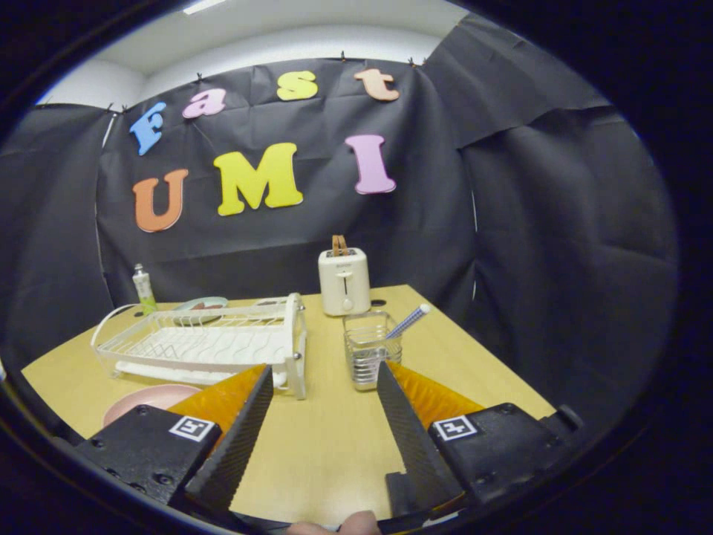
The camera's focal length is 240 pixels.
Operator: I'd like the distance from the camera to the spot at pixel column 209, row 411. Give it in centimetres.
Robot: around 7.1 cm
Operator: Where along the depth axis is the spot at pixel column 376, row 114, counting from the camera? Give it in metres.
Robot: around 0.826 m
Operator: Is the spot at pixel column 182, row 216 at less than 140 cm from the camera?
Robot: yes
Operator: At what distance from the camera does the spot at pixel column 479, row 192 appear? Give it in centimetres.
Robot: around 84.1 cm
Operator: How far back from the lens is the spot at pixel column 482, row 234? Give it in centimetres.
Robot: around 89.4 cm
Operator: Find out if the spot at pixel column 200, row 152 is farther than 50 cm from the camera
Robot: yes
